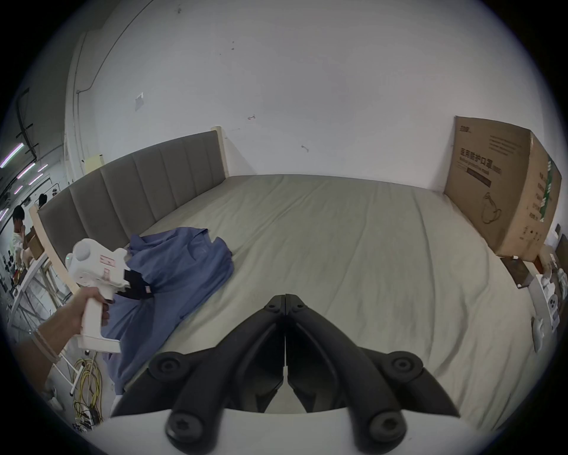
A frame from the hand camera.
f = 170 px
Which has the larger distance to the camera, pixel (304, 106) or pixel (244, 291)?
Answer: pixel (304, 106)
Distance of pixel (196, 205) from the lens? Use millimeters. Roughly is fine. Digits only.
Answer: 760
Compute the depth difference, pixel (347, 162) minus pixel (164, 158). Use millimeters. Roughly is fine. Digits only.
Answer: 244
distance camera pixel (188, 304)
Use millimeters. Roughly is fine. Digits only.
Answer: 298
